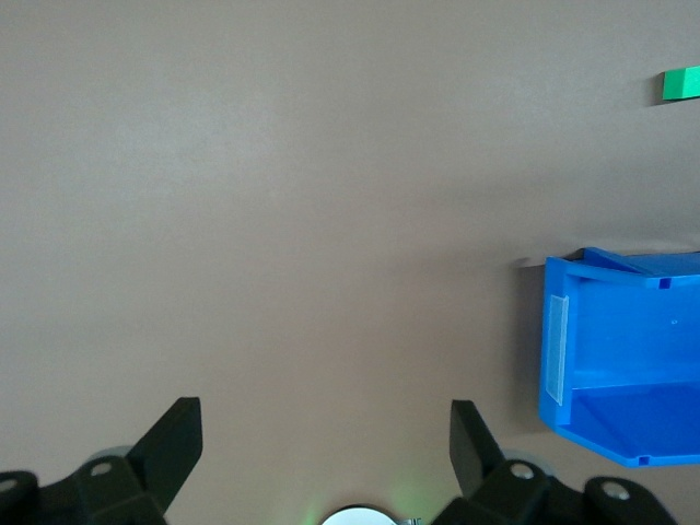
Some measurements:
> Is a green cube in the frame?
Yes
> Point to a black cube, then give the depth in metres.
There isn't a black cube in this view.
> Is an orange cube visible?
No
